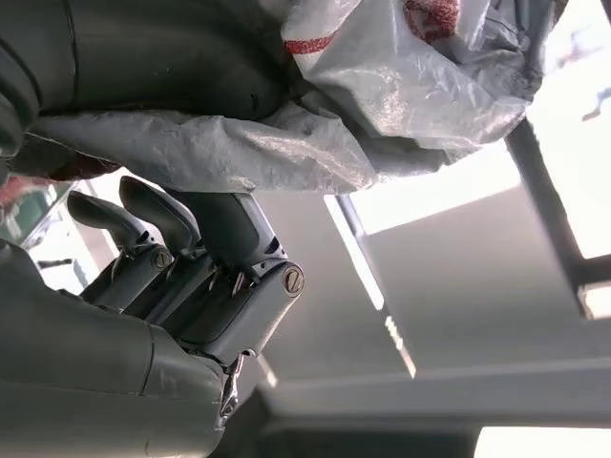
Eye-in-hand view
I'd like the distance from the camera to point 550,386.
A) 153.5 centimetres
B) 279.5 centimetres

A

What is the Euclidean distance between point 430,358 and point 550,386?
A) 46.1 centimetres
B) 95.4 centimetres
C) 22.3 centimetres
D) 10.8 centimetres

A

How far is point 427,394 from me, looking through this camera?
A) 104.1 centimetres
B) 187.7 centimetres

B

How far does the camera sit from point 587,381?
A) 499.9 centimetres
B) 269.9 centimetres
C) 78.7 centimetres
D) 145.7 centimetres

D

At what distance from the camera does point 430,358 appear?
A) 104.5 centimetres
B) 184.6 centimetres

B

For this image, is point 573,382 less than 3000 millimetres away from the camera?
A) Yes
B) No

A

